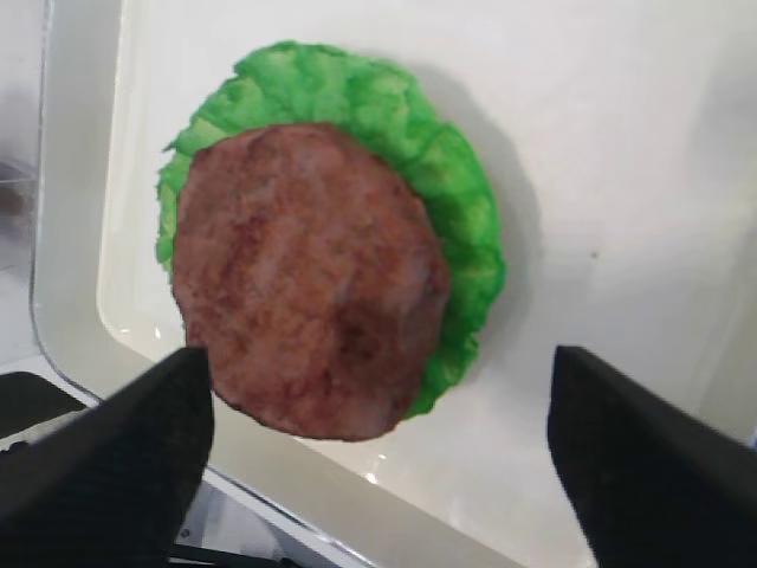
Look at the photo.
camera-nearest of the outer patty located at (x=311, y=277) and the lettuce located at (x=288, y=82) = The outer patty.
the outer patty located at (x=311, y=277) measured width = 7.9 centimetres.
